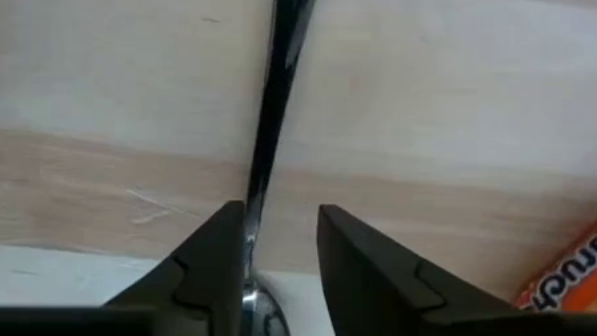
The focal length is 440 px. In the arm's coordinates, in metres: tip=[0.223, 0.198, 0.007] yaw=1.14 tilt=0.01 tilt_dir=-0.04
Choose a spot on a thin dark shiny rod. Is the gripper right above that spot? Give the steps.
Thin dark shiny rod: pixel (275, 92)
Where the gripper would land: (278, 185)
Offset right in the image ≈ -0.002 m
Offset up in the image ≈ 0.028 m
Image right, in the arm's axes = (cos(yaw), sin(yaw)) = (cos(1.14), sin(1.14)) = (0.418, 0.909)
Image up, in the arm's axes = (-sin(yaw), cos(yaw)) = (-0.909, 0.418)
Move = offset right · image right + offset up · image up = -0.002 · (0.418, 0.909) + 0.028 · (-0.909, 0.418) = (-0.026, 0.010) m
New position = tip + move = (0.223, 0.198) + (-0.026, 0.010) = (0.197, 0.208) m
Distance to move = √((-0.026)² + 0.010²) = 0.028 m
Lined up (within 0.02 m)? 0.028 ≥ 0.02, so no
